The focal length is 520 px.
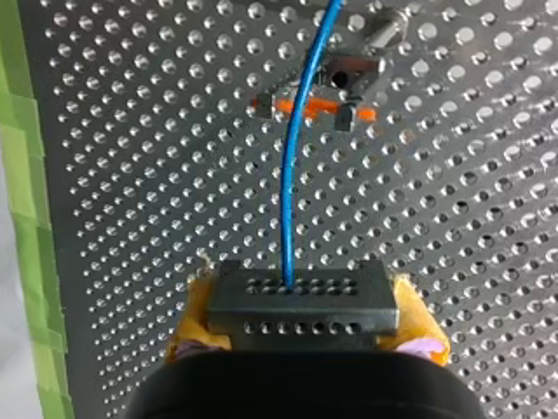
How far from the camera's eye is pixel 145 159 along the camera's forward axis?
1.278 ft

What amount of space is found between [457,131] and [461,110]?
1.3cm

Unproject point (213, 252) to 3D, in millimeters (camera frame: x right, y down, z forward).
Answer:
(-51, 33, 408)

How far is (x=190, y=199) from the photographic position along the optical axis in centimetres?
39.2

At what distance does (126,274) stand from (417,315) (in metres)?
0.37

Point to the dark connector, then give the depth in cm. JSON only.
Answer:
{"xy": [302, 302], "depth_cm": 11.1}

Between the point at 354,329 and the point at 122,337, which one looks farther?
the point at 122,337

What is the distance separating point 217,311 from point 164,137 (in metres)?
0.28

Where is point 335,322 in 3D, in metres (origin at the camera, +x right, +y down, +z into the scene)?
(0.012, 0.023, 0.109)

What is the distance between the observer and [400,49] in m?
0.30

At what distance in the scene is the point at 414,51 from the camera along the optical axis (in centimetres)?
29.5

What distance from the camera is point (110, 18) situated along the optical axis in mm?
349

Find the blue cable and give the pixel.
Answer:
(288, 194)

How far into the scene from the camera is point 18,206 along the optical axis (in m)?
0.46

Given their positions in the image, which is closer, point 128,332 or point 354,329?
point 354,329

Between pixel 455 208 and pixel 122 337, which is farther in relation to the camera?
pixel 122 337

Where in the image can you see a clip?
(340, 82)

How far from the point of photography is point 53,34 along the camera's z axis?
0.37 metres

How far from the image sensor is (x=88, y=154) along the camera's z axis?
0.41 meters
